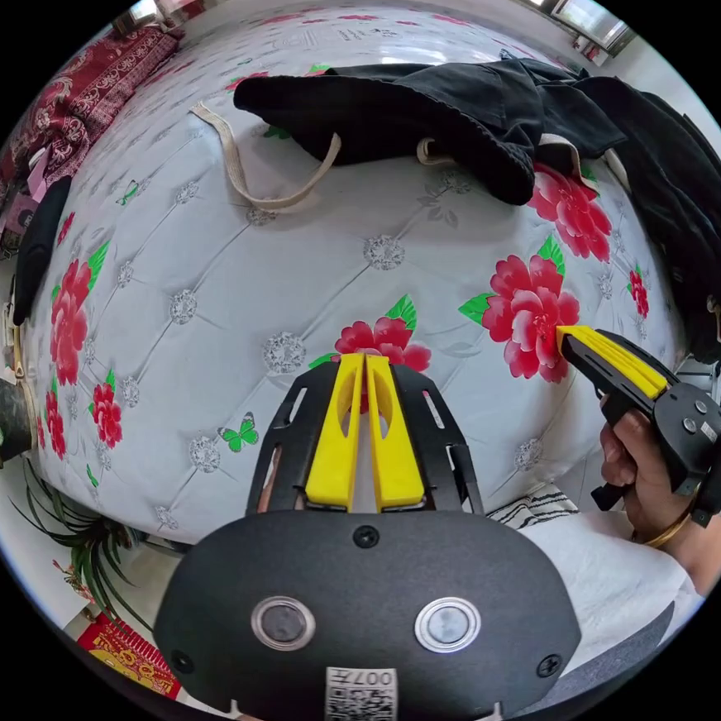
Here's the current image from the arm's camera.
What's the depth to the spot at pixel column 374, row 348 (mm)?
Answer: Approx. 155mm.
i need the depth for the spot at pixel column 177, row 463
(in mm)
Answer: Approx. 150mm.
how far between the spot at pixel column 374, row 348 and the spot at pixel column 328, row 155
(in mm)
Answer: Approx. 148mm.
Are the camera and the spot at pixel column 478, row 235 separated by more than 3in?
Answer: Yes.
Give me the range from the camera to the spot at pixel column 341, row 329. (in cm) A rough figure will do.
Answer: Approx. 16cm.
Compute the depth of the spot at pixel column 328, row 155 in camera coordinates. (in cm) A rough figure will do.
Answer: Approx. 13cm.
